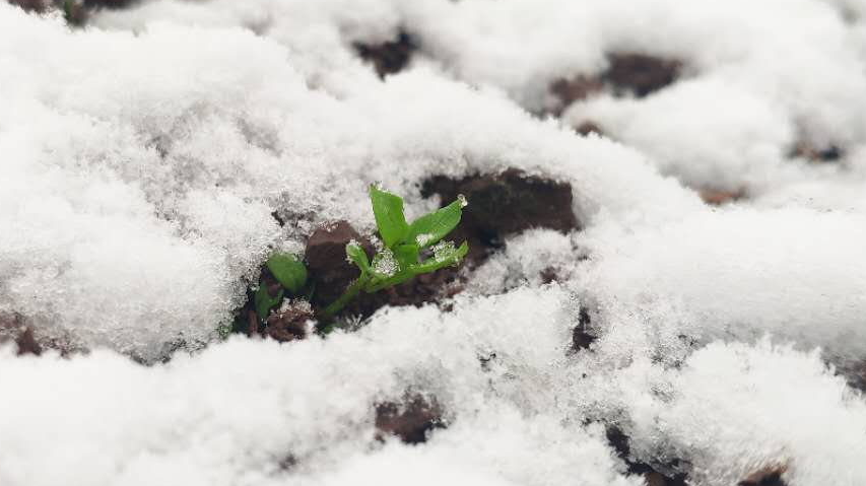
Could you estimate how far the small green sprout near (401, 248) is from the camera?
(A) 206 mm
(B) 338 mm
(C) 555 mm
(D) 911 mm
(A) 206 mm
